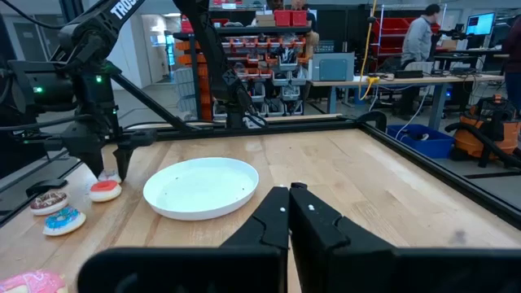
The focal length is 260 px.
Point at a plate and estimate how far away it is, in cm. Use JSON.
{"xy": [201, 187], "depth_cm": 47.4}
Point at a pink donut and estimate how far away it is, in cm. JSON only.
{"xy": [38, 281], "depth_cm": 25.7}
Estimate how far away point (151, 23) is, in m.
4.56
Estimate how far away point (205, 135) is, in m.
0.75
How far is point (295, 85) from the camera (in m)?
2.28
